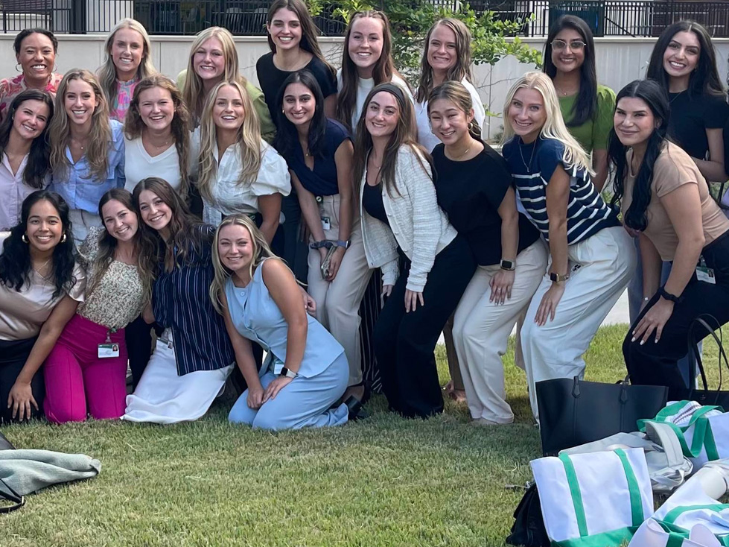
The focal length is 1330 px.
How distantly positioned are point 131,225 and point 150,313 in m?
0.55

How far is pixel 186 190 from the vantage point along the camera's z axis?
269 inches

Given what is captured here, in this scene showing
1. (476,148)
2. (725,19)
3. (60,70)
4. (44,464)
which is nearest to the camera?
(44,464)

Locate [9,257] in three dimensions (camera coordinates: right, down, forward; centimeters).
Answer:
(-174, -8, 639)

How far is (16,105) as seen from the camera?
21.8ft

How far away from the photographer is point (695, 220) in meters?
5.91

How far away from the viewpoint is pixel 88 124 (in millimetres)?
6741

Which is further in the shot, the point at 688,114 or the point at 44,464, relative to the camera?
the point at 688,114

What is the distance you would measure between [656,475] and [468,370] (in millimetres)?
1428

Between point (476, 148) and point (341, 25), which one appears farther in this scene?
point (341, 25)

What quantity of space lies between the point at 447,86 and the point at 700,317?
1.56m

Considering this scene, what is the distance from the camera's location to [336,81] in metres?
7.42

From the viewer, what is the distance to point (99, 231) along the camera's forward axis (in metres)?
6.61

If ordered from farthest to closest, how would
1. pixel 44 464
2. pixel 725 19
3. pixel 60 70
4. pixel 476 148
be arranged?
1. pixel 725 19
2. pixel 60 70
3. pixel 476 148
4. pixel 44 464

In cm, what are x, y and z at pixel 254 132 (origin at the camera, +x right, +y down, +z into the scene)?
(-56, -71, 669)

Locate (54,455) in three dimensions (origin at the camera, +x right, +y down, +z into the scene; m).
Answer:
(-1.30, 0.76, 5.49)

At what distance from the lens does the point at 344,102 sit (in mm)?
7199

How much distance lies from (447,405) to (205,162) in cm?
177

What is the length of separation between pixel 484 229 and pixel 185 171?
5.10 feet

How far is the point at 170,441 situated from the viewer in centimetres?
614

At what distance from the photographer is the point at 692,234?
5.93 m

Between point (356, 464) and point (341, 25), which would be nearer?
point (356, 464)

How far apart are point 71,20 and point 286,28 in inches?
794
